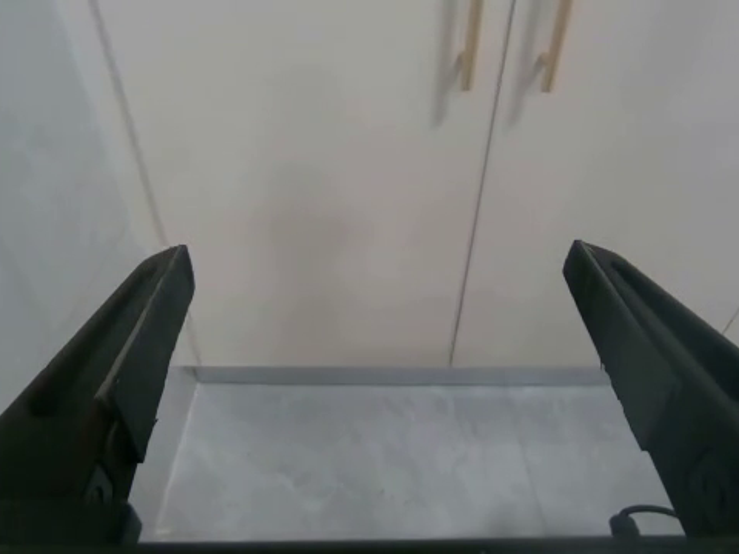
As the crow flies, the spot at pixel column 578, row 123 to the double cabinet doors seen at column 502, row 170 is 9.4 cm.
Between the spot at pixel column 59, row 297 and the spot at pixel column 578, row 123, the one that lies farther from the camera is the spot at pixel column 578, row 123.
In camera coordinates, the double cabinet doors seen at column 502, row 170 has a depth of 60.5 cm.
